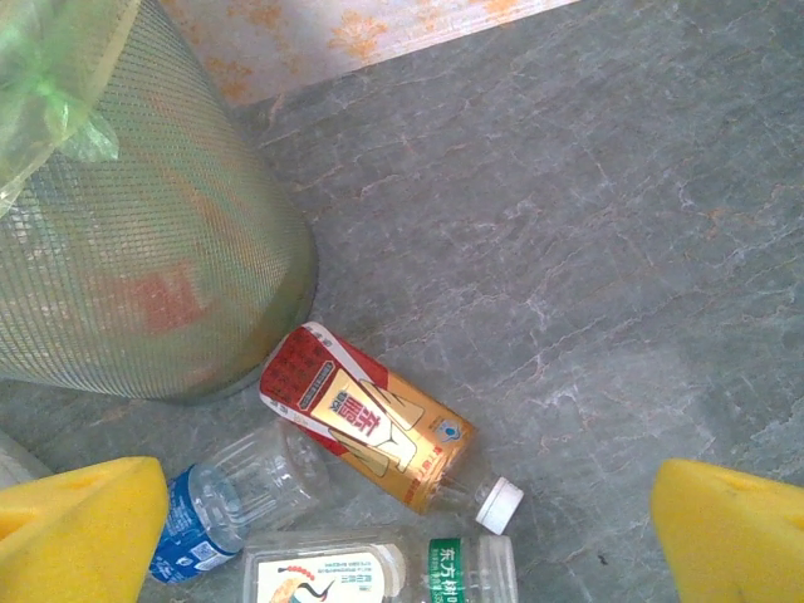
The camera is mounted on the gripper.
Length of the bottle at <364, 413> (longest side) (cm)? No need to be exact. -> ~18 centimetres
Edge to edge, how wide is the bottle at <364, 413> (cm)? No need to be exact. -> ~6 centimetres
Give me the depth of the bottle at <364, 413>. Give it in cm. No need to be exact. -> ~30 centimetres
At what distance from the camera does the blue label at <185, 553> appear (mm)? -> ~308 millimetres
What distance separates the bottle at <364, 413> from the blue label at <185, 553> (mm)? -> ~146 millimetres
